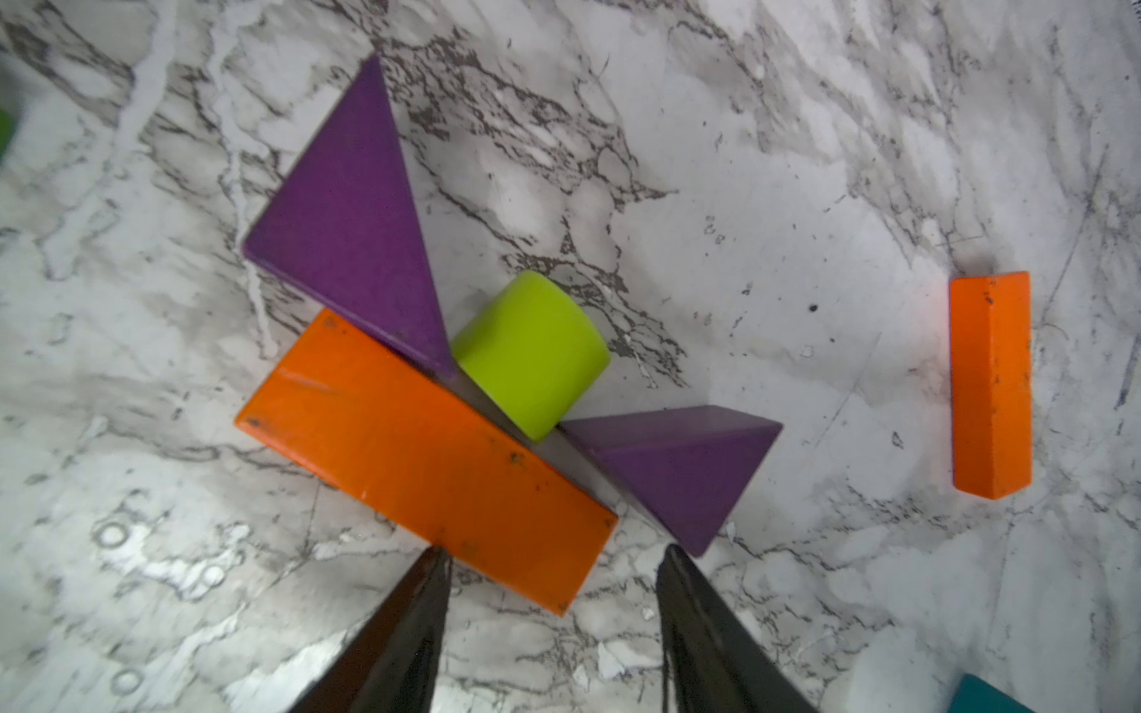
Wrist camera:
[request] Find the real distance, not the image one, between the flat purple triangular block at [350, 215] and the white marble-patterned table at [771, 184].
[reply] Approximately 13.5 cm
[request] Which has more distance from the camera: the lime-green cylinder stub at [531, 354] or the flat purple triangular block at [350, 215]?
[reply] The lime-green cylinder stub
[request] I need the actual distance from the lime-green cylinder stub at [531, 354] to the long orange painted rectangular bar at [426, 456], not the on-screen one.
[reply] Approximately 3.2 cm
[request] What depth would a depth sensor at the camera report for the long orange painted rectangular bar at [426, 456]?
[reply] Approximately 9.0 cm
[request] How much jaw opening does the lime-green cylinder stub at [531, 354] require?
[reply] Approximately 3.0 cm
